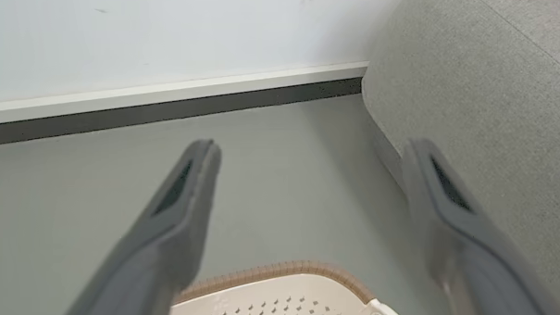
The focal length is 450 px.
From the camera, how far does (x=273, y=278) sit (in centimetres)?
41.9

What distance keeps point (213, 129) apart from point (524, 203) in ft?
1.498

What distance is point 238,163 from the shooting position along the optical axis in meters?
0.689

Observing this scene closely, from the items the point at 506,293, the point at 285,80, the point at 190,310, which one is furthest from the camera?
the point at 285,80

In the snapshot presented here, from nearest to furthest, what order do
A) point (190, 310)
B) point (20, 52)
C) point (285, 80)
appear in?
point (190, 310)
point (20, 52)
point (285, 80)

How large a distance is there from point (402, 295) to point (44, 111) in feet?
1.738

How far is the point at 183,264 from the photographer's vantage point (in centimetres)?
8.7

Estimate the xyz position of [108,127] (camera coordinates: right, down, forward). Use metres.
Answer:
(-0.255, -0.046, 0.685)

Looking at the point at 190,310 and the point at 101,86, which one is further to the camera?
the point at 101,86

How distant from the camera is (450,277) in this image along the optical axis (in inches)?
3.14

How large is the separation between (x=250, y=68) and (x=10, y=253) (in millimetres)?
403

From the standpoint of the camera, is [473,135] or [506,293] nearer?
[506,293]

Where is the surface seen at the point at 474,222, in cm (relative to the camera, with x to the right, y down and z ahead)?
(3.4, 1.1, 7.9)

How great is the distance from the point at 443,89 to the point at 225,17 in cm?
31.2

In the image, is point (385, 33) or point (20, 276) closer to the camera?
point (20, 276)

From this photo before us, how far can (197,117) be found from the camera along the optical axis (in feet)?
2.407

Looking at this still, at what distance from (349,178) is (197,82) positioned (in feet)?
0.905

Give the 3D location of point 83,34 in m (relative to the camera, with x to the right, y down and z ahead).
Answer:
(-0.246, -0.155, 0.564)

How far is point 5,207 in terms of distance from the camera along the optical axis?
22.79 inches

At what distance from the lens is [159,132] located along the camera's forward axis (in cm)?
70.4

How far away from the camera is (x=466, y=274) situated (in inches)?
2.91

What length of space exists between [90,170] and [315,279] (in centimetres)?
37.0

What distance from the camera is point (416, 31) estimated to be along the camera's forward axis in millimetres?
536
